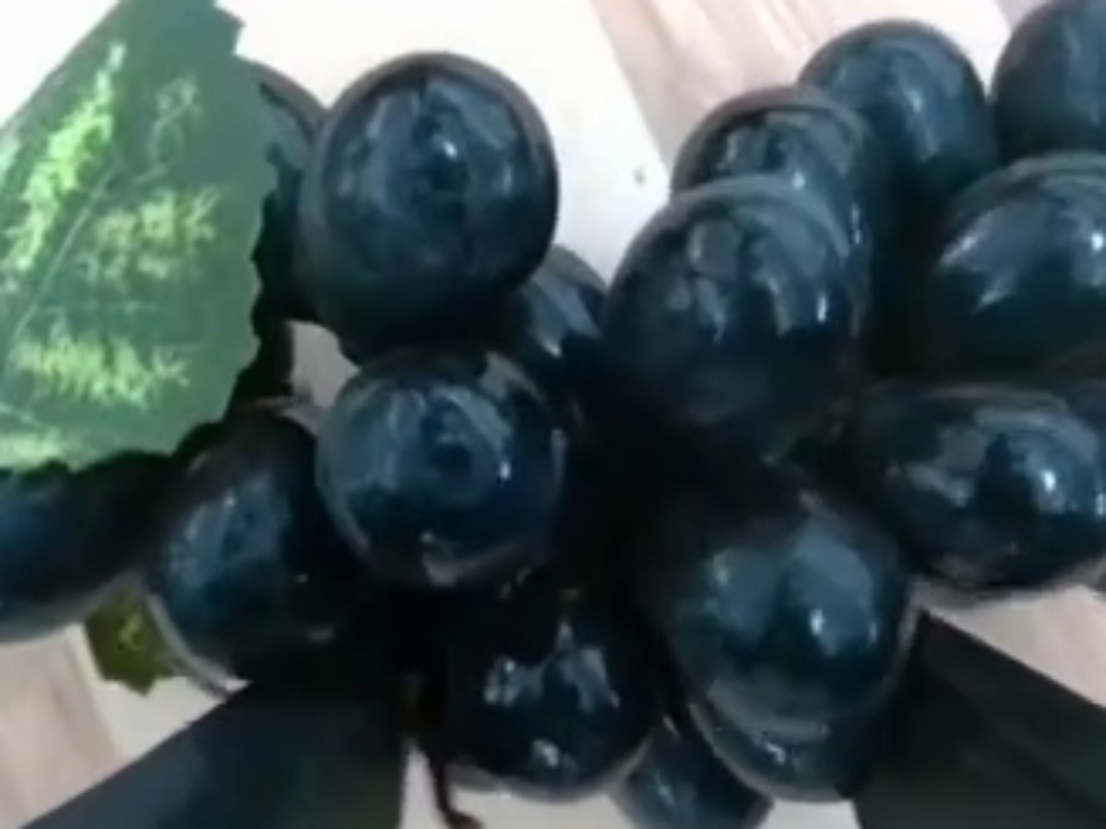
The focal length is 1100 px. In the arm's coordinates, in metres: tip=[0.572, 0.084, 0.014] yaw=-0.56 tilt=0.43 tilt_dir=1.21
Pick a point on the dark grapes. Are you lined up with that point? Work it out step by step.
Dark grapes: at (772, 417)
Spot straight below the gripper: (607, 638)
Gap right in the image ≈ 0.013 m
Gap up in the image ≈ 0.019 m
Image right, in the arm's axes = (cos(yaw), sin(yaw)) = (cos(-0.56), sin(-0.56)) = (0.847, -0.531)
Image up, in the arm's axes = (-sin(yaw), cos(yaw)) = (0.531, 0.847)
Move = gap right * image right + gap up * image up = 0.013 * (0.847, -0.531) + 0.019 * (0.531, 0.847) = (0.021, 0.009) m
New position = tip + move = (0.572, 0.084) + (0.021, 0.009) = (0.593, 0.093) m
Length of the move = sqrt(0.021^2 + 0.009^2) = 0.023 m
Lined up (within 0.02 m)? 0.023 >= 0.02, so no
